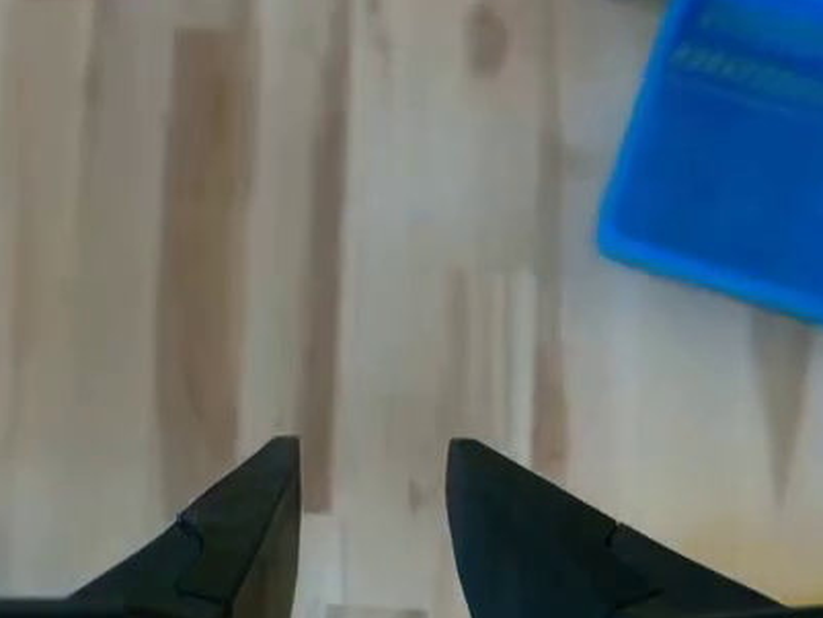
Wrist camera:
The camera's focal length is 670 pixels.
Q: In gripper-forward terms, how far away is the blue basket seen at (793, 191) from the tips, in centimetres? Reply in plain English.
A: The blue basket seen at (793, 191): 21.3cm.
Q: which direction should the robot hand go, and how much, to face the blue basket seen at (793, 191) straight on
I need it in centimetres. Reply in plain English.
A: Slide 20.3cm to the right and 2.3cm up.
